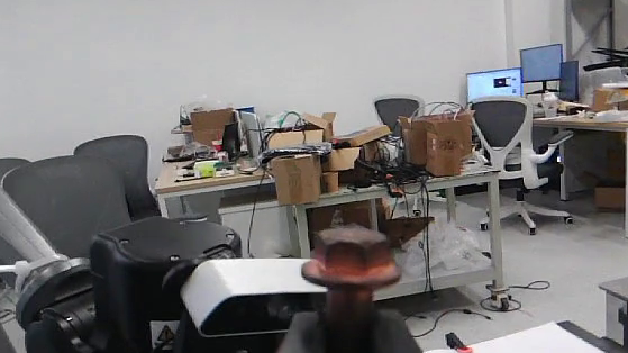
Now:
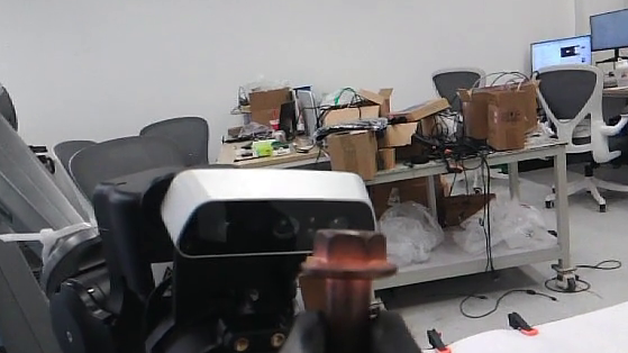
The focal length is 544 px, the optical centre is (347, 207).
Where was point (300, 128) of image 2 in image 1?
[243, 149]
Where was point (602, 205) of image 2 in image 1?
[532, 228]
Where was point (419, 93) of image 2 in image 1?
[360, 116]
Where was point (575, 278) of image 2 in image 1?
[508, 297]
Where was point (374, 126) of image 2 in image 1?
[318, 150]
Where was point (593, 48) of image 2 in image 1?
[523, 80]
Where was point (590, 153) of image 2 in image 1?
[521, 179]
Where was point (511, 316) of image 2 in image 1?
[448, 336]
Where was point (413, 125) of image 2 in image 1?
[356, 150]
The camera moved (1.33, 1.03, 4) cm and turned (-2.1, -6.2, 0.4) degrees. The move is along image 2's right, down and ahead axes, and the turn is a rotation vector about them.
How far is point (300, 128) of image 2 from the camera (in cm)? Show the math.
Match in image 1: (243, 149)
Lens distortion: small
Corrected for the turn = (243, 149) rotated by (2.1, 6.2, -0.4) degrees = (302, 130)
Parallax in x = 302 − 300 = 2 px, too small to triangulate
Depth by eye ≈ 388.6 cm
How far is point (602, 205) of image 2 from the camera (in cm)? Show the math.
Match in image 1: (532, 228)
Lens distortion: small
Corrected for the turn = (532, 228) rotated by (2.1, 6.2, -0.4) degrees = (600, 207)
Parallax in x = 600 − 602 = -2 px, too small to triangulate
Depth by eye ≈ 401.1 cm
